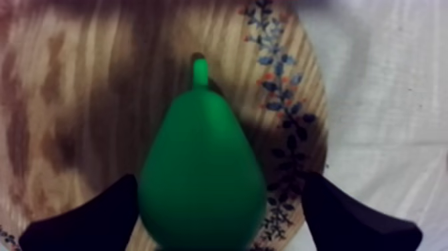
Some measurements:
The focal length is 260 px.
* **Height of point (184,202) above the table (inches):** 2.3
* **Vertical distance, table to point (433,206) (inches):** 0.0
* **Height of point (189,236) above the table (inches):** 2.5
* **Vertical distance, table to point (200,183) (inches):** 2.2
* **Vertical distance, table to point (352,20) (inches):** 0.0
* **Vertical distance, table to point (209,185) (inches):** 2.2
